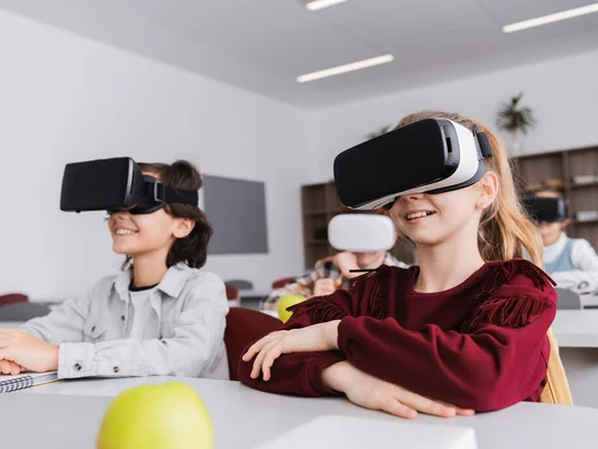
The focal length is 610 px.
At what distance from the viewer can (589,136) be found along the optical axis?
6580 mm

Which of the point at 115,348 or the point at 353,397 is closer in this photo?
the point at 353,397

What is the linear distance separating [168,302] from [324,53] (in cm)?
498

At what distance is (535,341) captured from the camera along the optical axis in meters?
0.91

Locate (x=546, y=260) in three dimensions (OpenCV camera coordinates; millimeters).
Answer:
(1531, 225, 3750)

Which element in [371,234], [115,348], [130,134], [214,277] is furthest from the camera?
[130,134]

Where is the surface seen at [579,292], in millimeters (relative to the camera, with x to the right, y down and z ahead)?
(1244, 301, 2690)

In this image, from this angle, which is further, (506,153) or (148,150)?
(148,150)

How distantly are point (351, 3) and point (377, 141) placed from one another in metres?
4.30

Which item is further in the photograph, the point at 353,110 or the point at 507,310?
the point at 353,110

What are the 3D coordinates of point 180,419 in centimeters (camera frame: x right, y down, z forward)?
(-11, 18, 56)

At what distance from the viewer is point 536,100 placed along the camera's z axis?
22.7 feet

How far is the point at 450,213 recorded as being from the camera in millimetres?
1106

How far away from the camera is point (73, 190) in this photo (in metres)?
1.49

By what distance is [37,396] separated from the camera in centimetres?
101

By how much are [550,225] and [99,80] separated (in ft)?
13.3

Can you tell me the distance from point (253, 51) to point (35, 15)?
6.46ft

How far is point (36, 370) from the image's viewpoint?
4.10 feet

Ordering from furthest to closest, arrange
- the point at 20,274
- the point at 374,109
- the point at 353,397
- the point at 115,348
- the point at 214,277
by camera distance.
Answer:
the point at 374,109 > the point at 20,274 > the point at 214,277 > the point at 115,348 > the point at 353,397

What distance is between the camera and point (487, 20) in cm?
553

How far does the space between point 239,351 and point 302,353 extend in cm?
70

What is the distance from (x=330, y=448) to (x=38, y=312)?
2.99 metres

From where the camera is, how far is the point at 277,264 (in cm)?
765
